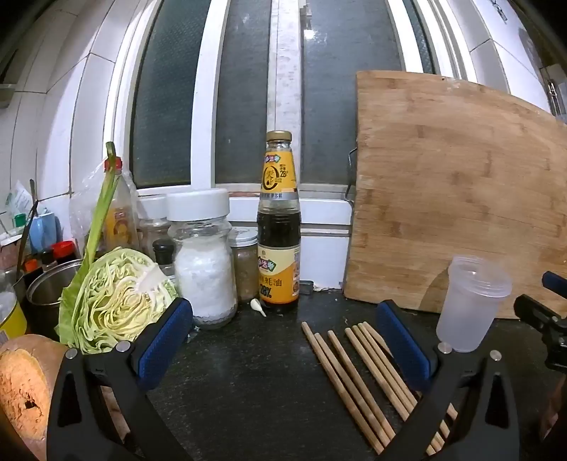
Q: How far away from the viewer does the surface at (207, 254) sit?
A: About 23.4 cm
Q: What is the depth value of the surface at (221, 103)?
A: About 32.2 cm
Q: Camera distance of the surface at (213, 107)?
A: About 31.0 cm
